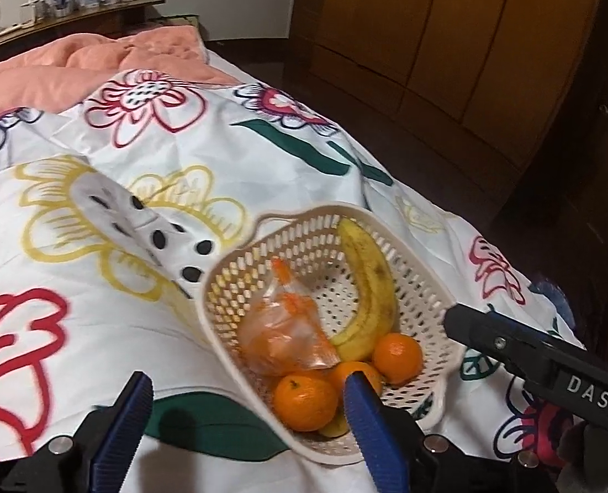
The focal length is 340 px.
true distance the bagged fruit at pixel 283,331 to the basket at pixel 227,282: 0.05 meters
farther one between the bagged fruit at pixel 283,331 and the banana at pixel 371,282: the banana
camera range to the basket at pixel 227,282: 0.23 meters
